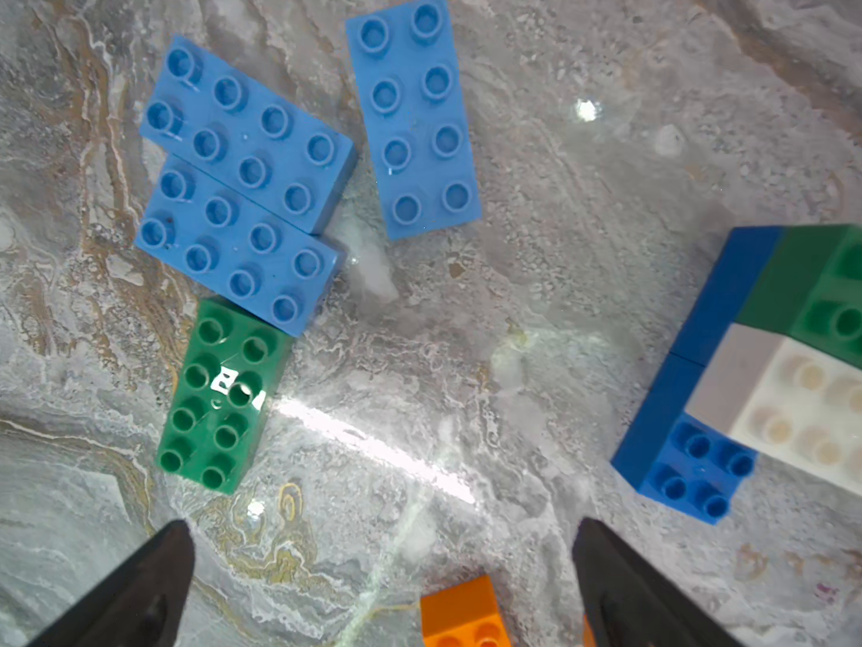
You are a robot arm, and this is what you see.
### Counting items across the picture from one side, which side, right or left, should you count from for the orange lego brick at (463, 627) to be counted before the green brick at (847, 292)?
left

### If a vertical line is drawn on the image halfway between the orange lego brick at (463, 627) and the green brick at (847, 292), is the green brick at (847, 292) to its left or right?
right

